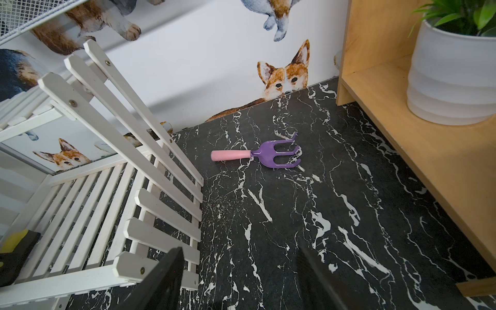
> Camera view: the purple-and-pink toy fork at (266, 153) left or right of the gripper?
Right
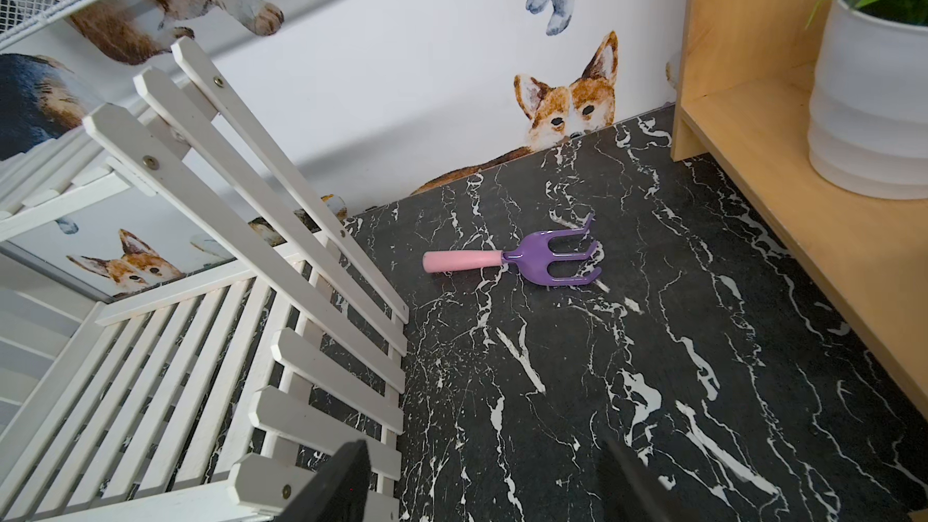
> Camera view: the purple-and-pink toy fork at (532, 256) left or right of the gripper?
Right
